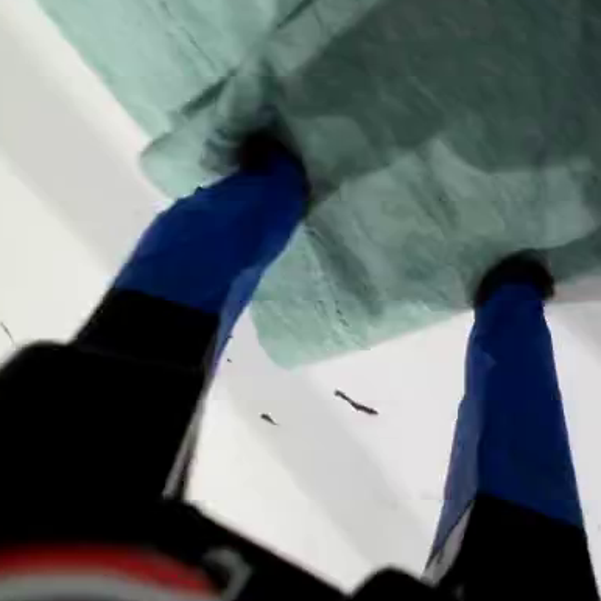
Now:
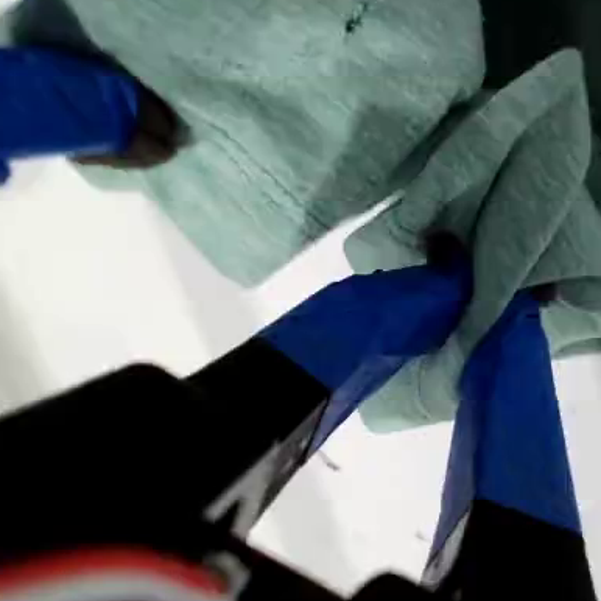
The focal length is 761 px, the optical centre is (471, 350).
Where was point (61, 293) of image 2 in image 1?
out of view
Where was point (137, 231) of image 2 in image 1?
out of view
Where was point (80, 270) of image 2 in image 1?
out of view
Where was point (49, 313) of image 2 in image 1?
out of view
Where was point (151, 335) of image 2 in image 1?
[36, 312]
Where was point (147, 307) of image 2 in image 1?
[9, 276]
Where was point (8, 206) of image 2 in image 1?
out of view
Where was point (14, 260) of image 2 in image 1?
out of view
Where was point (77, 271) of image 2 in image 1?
out of view
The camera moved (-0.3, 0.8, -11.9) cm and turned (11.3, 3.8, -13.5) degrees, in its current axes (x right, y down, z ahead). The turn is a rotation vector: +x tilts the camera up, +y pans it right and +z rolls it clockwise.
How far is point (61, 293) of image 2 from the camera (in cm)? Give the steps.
In image 1: out of view, so can't triangulate
Depth by eye ≈ 36.4 cm
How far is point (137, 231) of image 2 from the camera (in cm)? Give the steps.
In image 1: out of view, so can't triangulate
Depth by eye ≈ 32.0 cm
